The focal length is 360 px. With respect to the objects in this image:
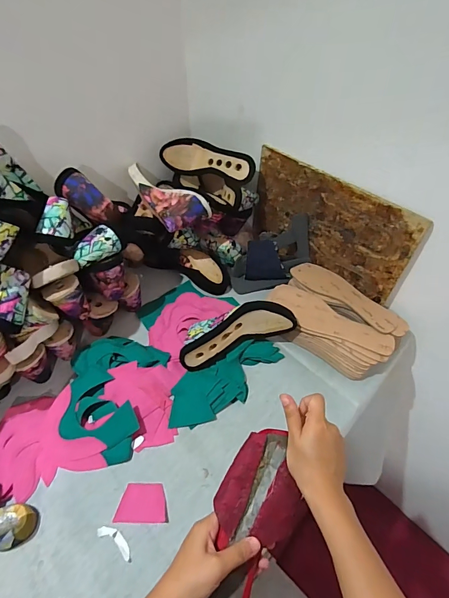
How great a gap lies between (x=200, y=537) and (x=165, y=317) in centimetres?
46.5

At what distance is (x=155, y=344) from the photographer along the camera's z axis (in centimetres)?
73.3

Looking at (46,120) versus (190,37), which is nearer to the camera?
(46,120)

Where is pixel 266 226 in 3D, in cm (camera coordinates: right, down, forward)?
(10.4, -18.0, 88.4)

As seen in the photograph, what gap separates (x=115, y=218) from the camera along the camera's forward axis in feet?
2.407

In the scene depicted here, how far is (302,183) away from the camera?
0.737 metres

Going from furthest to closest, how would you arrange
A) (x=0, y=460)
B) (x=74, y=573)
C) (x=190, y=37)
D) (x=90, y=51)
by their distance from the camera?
(x=190, y=37) → (x=90, y=51) → (x=0, y=460) → (x=74, y=573)

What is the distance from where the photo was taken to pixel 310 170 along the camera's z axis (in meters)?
0.709

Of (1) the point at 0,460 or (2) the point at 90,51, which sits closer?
(1) the point at 0,460

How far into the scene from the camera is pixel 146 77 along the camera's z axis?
29.51 inches

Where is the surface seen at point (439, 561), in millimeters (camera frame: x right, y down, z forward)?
(677, 828, 1118)

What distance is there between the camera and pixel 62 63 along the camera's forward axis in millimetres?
617

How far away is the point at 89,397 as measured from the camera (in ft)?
2.071

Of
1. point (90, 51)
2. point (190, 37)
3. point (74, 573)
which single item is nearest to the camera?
point (74, 573)

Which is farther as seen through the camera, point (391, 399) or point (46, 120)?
point (391, 399)

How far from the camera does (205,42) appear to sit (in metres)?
0.760

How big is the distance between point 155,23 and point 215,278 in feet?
1.720

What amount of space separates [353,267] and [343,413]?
0.303 metres

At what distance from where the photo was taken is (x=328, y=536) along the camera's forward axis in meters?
0.355

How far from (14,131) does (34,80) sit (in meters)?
0.091

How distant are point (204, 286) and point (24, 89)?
1.618ft

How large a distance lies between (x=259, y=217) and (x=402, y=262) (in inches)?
14.28

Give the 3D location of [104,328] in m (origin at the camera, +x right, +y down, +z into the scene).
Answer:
(-0.252, 0.062, 0.744)
